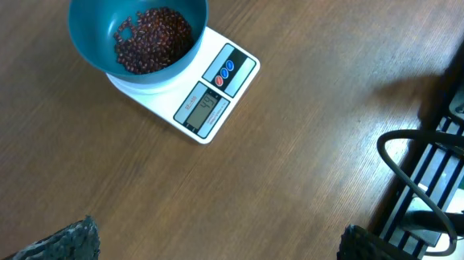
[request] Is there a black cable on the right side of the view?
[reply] Yes, there is.
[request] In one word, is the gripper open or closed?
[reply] Open
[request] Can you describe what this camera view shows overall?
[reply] A teal bowl holding small dark reddish-brown pieces that look like beans sits on a white digital kitchen scale, on a brown wooden surface. Black gripper tips show at the bottom edge, and a black cable and a dark slatted object are at the right side.
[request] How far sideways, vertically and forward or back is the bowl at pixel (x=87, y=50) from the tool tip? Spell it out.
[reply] left: seventeen centimetres / up: four centimetres / forward: twenty-seven centimetres
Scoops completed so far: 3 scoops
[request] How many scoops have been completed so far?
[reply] So far, 3 scoops have been completed.
